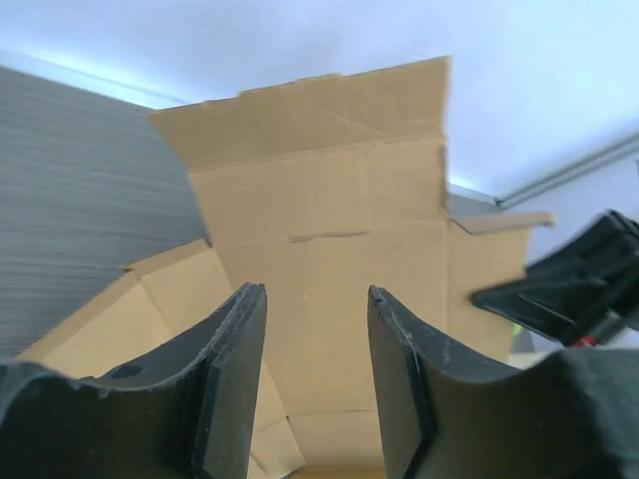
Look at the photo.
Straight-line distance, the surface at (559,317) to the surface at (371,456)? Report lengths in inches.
10.5
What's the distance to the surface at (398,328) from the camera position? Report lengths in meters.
0.098
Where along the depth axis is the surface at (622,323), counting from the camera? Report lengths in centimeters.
29.7
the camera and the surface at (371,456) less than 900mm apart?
Yes
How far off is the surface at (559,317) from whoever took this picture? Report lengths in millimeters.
321
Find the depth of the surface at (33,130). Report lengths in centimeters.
46.0
